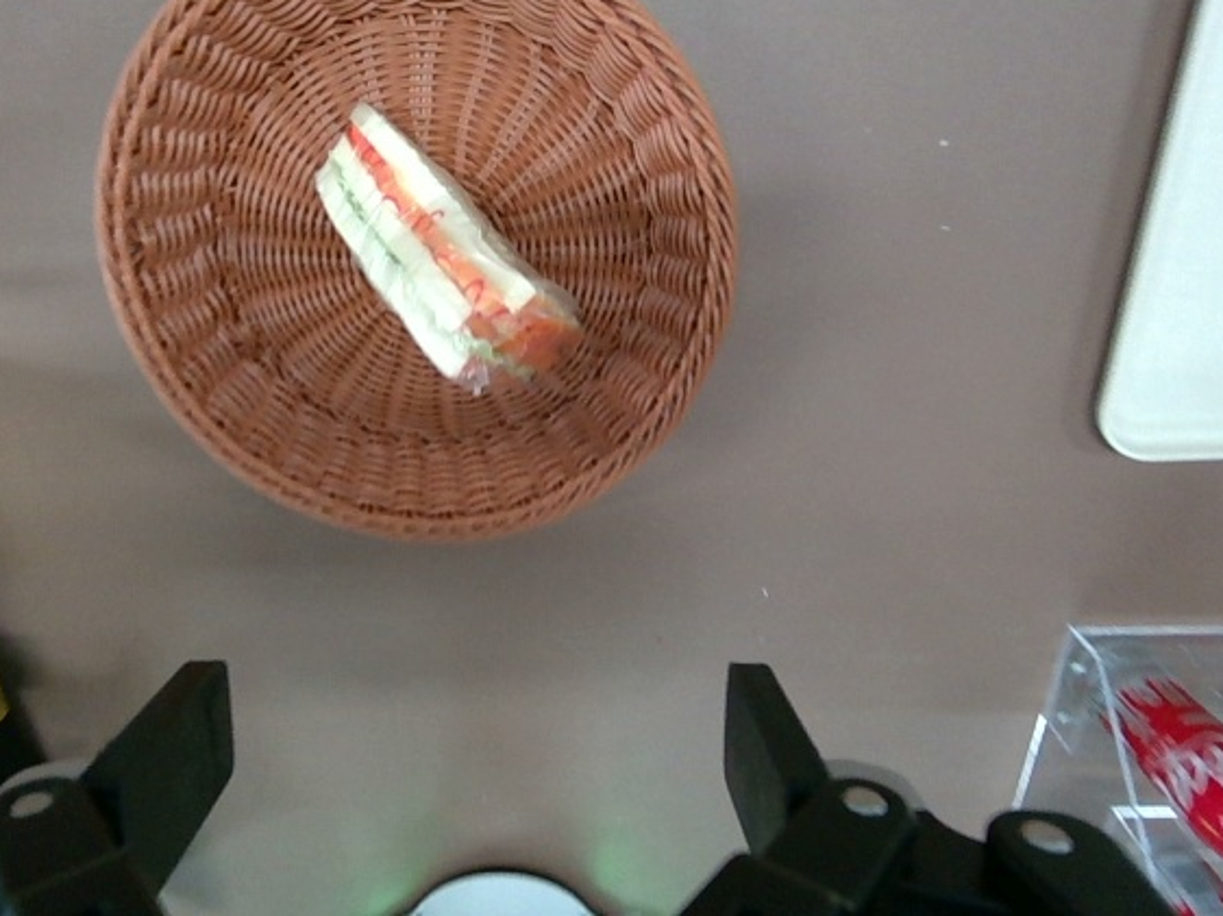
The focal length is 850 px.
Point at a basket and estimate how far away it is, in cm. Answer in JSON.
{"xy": [486, 35], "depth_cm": 38.9}
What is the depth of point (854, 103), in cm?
40.8
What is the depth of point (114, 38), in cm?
40.1
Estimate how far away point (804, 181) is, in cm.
42.3
